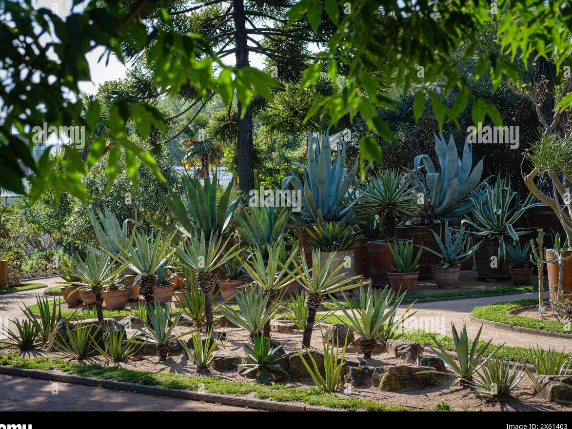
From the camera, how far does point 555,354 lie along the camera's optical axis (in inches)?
208

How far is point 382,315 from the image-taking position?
6070 millimetres

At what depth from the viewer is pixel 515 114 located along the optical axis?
630 inches

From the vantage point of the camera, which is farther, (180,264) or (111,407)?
(180,264)

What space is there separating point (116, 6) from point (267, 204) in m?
8.82

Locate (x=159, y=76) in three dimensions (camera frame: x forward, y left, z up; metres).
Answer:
(2.19, 0.49, 0.54)

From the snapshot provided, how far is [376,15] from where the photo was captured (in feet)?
9.93

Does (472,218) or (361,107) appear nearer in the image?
(361,107)

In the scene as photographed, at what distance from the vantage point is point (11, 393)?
5438mm

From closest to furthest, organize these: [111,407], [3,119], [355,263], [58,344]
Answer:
[3,119]
[111,407]
[58,344]
[355,263]

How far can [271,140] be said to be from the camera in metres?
29.8

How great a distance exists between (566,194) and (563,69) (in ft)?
6.26

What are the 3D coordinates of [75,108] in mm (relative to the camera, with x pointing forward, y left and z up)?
(2168, 810, 409)

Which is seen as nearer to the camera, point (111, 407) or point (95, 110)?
point (95, 110)

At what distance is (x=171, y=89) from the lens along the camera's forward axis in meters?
2.35

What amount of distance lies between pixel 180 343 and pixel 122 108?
4916mm

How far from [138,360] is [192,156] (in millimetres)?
25611

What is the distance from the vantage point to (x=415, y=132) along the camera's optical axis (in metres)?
16.3

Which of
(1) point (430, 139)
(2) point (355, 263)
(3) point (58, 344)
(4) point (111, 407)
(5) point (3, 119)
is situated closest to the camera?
(5) point (3, 119)

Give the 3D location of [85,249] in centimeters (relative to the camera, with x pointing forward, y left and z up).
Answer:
(1563, 560, -99)

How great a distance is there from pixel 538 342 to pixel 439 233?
18.7ft

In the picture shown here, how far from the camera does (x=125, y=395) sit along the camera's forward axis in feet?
17.2

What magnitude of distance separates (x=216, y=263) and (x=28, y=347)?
105 inches
